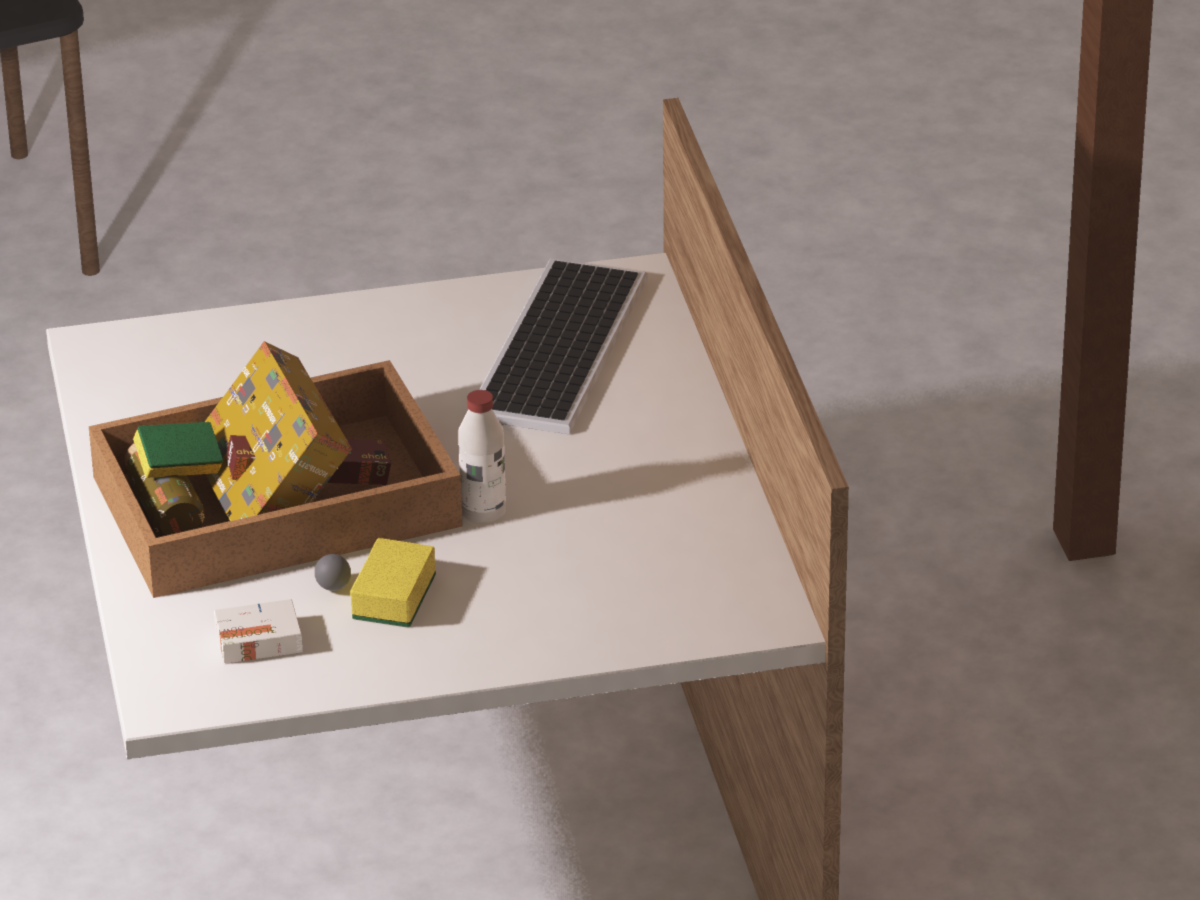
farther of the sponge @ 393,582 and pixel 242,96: pixel 242,96
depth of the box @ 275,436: 5.2 metres
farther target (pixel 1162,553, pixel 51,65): pixel 51,65
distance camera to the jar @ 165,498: 5.2 metres
